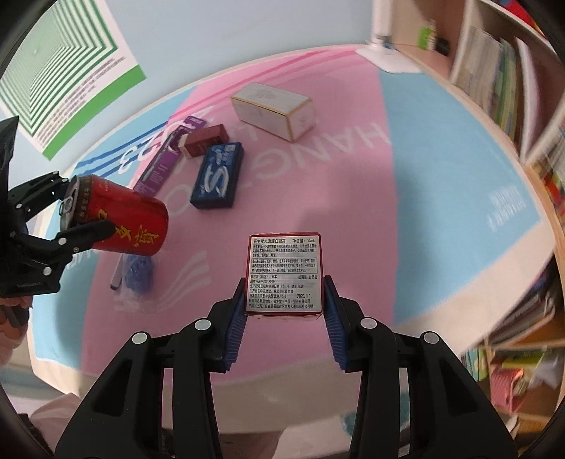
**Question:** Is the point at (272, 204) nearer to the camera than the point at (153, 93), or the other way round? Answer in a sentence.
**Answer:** The point at (272, 204) is the nearer one.

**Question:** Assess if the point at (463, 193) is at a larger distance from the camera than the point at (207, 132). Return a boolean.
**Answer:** False

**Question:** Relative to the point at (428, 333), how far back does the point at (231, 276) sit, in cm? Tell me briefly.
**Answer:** Around 14.5 cm deeper.

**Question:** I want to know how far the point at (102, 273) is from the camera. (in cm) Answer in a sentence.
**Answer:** Its depth is about 23.3 cm.

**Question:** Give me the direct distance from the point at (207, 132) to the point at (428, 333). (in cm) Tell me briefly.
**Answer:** ~30.8 cm

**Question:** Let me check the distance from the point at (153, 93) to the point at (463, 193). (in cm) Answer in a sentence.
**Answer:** It's about 67.9 cm.

